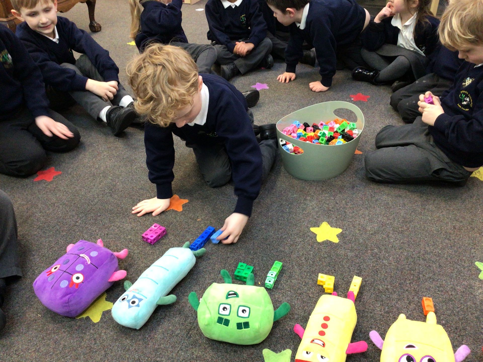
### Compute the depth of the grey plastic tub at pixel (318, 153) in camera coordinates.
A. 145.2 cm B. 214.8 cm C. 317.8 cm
A

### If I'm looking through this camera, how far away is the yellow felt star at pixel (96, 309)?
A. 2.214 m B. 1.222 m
B

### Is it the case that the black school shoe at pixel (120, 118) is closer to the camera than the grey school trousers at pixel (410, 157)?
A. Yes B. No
B

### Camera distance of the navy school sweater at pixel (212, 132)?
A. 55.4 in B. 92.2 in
A

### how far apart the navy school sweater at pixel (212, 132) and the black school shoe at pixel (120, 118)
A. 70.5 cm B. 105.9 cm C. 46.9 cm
C

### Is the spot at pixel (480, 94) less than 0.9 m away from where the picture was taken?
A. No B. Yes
A

